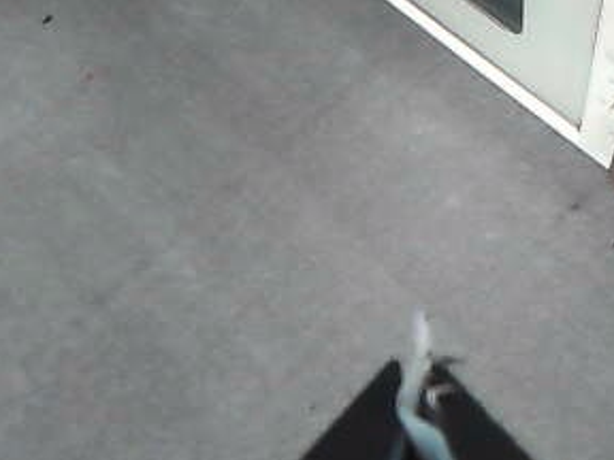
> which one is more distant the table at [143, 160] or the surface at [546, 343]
The table at [143, 160].
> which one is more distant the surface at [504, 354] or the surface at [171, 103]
The surface at [171, 103].
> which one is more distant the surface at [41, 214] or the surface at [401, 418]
The surface at [41, 214].
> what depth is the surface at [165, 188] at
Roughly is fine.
45 cm.
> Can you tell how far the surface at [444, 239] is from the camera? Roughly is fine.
42 cm.
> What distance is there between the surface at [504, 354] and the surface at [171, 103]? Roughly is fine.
20 cm.
